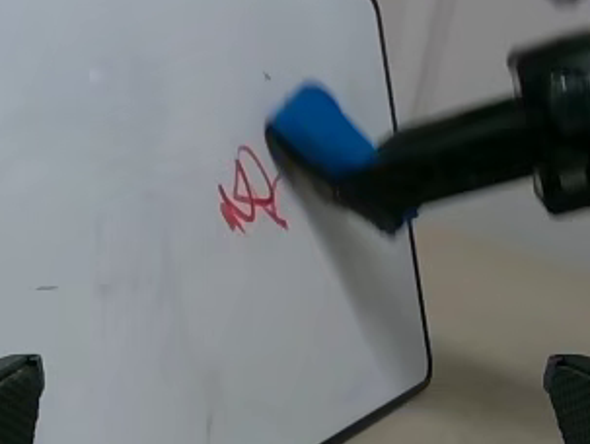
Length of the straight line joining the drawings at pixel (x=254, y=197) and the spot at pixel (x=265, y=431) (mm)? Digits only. 82
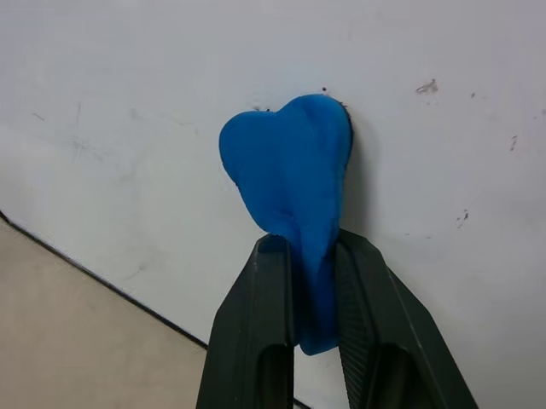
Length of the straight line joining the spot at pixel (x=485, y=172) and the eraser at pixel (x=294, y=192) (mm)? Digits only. 49
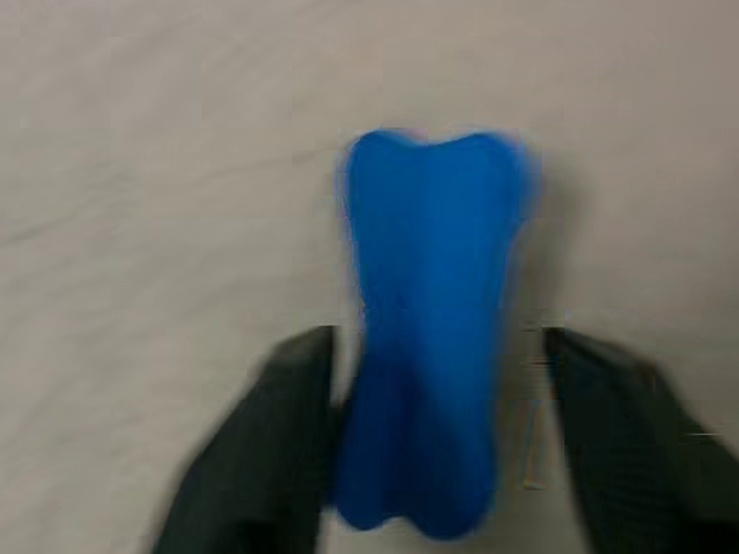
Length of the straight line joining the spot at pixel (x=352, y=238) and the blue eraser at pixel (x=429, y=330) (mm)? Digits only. 24
